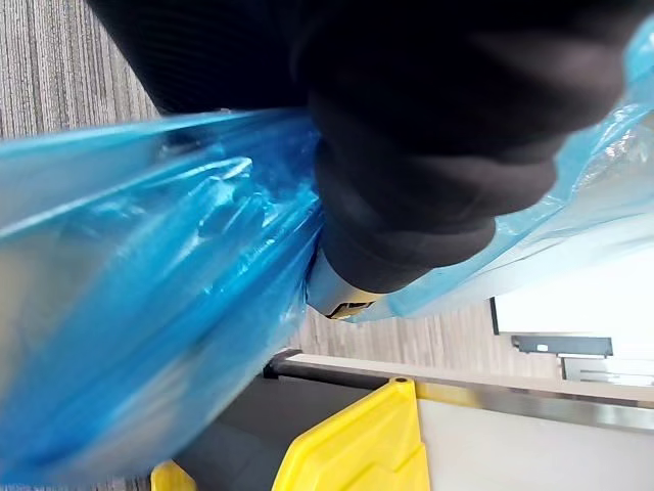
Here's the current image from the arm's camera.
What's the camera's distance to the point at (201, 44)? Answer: Roughly 2.5 inches
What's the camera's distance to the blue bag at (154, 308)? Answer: Roughly 3.4 inches
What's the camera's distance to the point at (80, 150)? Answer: Roughly 3.0 inches
